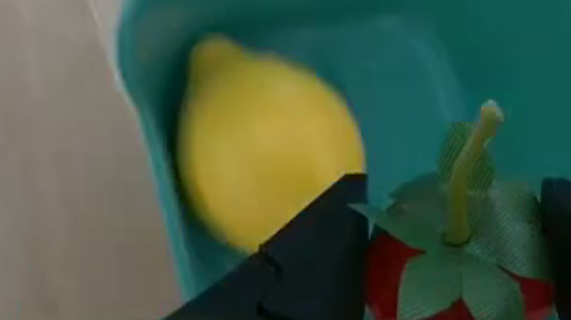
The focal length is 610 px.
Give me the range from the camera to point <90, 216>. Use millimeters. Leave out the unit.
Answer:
165
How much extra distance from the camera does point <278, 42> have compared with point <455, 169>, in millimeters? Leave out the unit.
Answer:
77
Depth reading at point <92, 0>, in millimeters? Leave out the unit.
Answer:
168
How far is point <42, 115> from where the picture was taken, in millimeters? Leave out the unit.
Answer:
165
